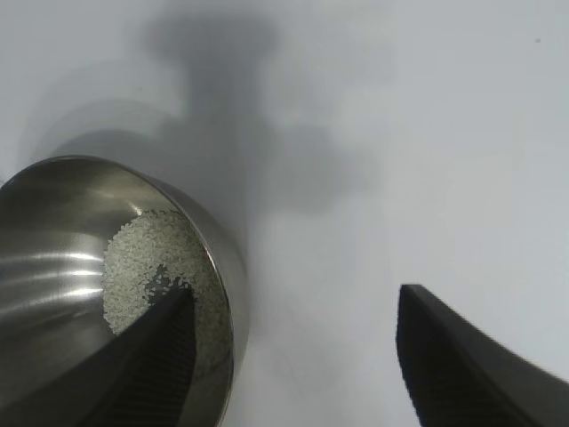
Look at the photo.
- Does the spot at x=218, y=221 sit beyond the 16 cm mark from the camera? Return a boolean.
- true
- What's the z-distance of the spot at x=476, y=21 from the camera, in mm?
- roughly 280 mm
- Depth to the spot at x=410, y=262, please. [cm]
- roughly 29.1 cm
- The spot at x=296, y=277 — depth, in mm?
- roughly 313 mm
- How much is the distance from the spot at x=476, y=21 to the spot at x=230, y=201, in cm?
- roughly 19.6 cm
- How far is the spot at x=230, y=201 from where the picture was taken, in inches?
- roughly 12.9 in
